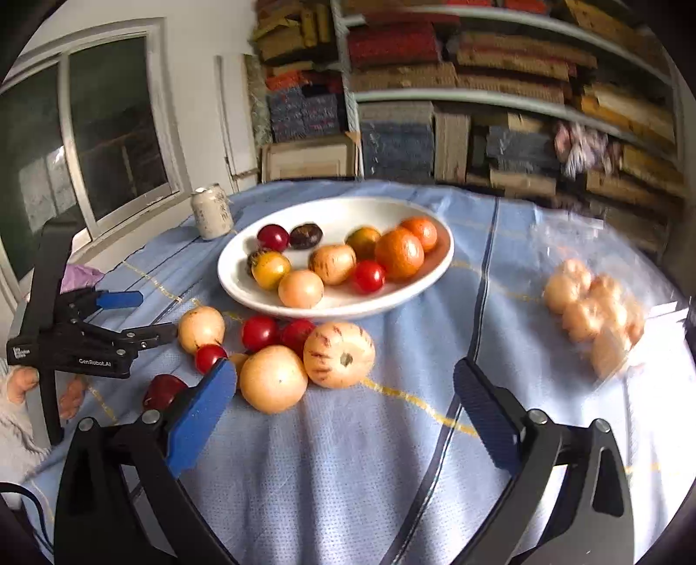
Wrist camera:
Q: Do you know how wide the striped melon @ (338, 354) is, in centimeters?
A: Around 4.7 cm across.
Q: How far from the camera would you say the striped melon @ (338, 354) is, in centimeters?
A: About 16.1 cm from the camera.
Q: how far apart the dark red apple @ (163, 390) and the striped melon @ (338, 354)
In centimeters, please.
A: Estimated: 12.4 cm.
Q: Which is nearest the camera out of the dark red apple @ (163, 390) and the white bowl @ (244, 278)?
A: The dark red apple is closest.
